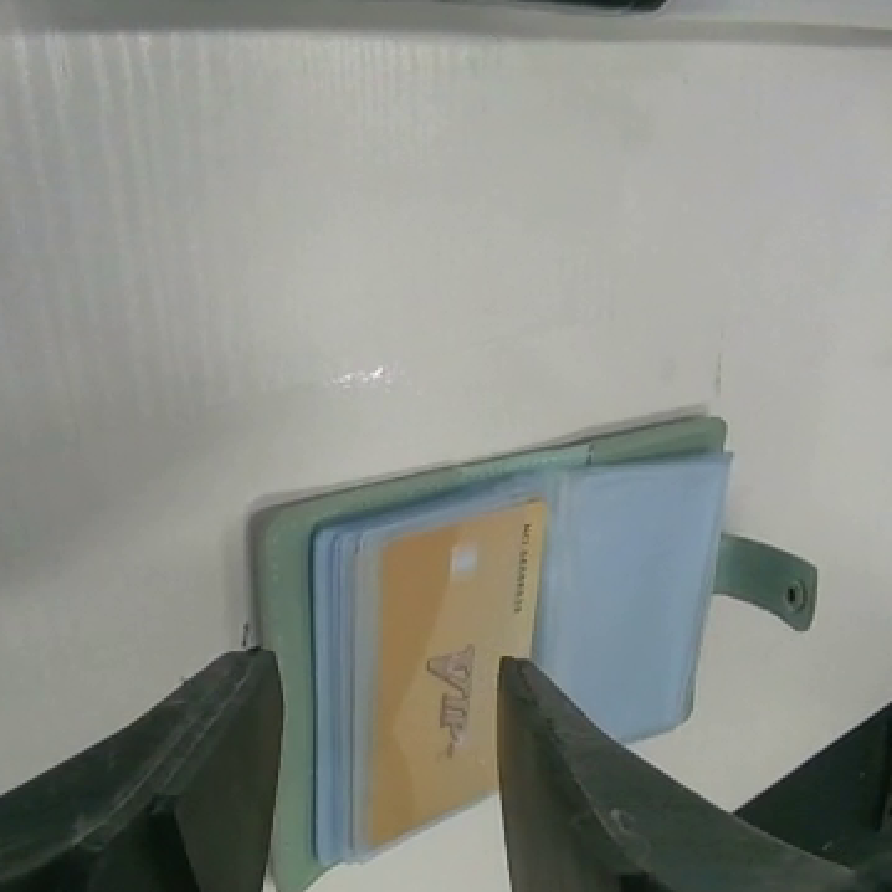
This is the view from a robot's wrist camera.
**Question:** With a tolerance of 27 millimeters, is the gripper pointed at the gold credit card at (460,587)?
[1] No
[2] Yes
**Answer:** [1]

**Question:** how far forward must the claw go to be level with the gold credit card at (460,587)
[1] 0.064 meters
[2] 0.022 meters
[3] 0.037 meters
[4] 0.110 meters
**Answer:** [1]

